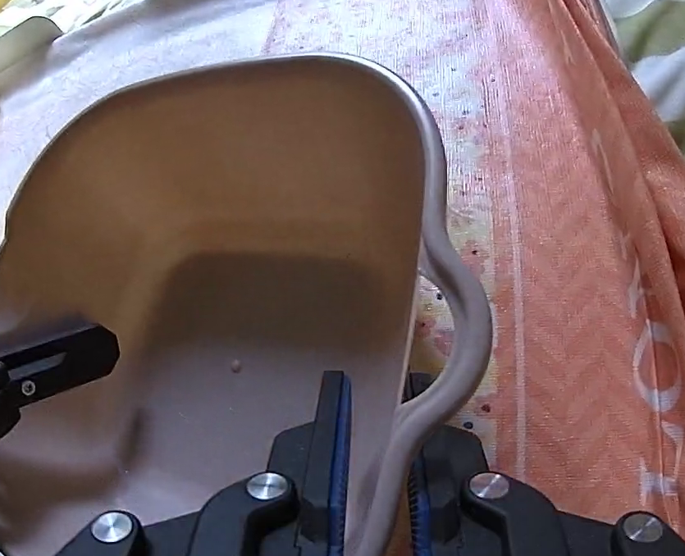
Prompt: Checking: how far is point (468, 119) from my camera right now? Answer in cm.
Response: 17.5 centimetres

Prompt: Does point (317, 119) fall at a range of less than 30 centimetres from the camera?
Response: Yes

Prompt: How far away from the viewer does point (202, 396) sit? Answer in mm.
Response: 165 millimetres

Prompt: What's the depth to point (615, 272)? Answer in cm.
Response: 13.3 centimetres

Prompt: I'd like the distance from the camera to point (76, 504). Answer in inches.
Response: 5.6 inches

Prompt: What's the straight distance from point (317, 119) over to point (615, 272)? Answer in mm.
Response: 97 millimetres

